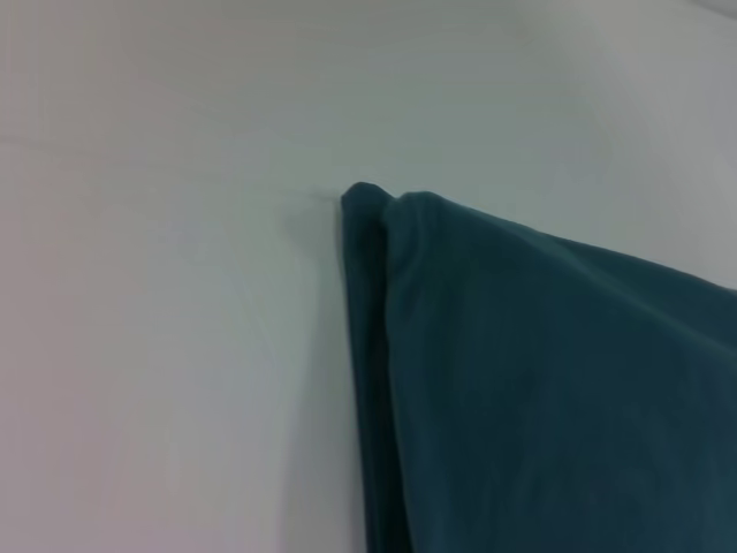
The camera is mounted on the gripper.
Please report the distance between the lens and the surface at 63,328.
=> 9.4 inches.
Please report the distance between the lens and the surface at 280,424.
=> 9.6 inches.
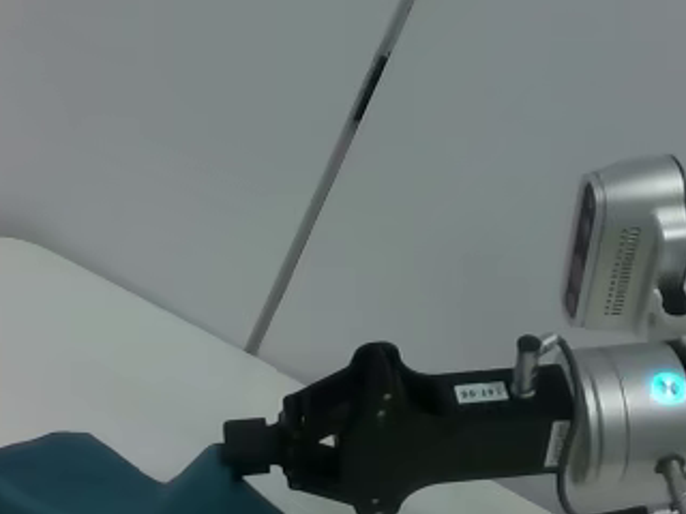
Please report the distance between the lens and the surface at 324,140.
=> 30.7 inches.
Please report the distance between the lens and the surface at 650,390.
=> 20.6 inches.
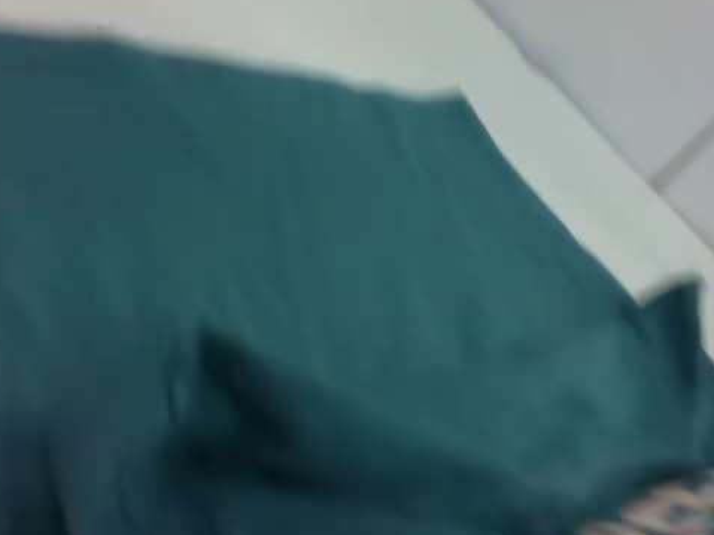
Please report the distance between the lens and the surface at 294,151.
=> 19.6 inches.
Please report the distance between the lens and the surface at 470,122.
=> 27.8 inches.
